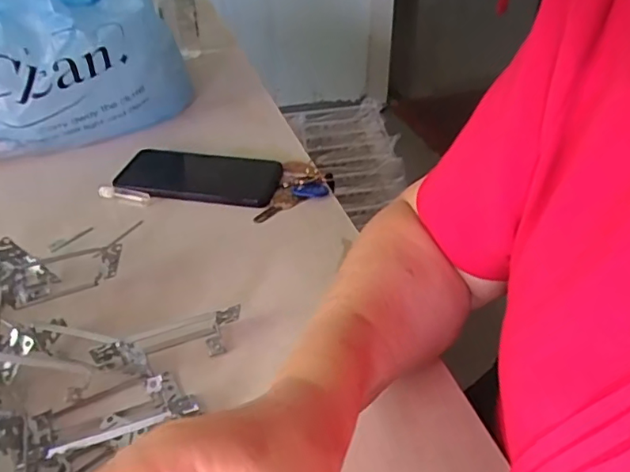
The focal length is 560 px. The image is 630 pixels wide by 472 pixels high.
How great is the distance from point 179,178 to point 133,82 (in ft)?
0.494

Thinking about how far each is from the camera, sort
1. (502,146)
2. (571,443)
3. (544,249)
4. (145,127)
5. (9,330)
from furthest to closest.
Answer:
(145,127), (9,330), (502,146), (544,249), (571,443)

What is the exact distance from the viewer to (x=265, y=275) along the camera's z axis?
0.498 m

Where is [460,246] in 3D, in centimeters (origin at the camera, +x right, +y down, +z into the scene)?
(9.8, 0.7, 38.0)

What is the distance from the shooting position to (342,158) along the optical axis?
3.574ft

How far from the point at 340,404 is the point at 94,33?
51.7 cm

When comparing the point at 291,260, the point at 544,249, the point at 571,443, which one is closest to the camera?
the point at 571,443

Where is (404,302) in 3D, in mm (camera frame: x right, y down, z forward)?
(57, 42, 359)

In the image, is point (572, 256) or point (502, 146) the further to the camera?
point (502, 146)

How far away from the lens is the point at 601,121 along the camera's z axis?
25.1 centimetres

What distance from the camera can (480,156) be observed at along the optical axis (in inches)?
13.11

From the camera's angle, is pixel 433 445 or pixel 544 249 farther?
pixel 433 445

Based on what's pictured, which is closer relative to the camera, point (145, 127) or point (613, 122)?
point (613, 122)

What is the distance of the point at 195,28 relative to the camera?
3.190 ft

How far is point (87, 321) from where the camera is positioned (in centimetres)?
43.1

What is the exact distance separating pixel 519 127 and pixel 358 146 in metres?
0.822

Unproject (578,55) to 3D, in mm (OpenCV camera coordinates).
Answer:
(124, -85, 264)

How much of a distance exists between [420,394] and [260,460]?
18.4 centimetres

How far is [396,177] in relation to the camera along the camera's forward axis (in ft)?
3.301

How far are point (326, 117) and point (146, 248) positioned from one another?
0.777 metres

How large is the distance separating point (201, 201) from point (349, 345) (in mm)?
329

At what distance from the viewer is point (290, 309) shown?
454mm

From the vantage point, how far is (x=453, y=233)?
0.379 m
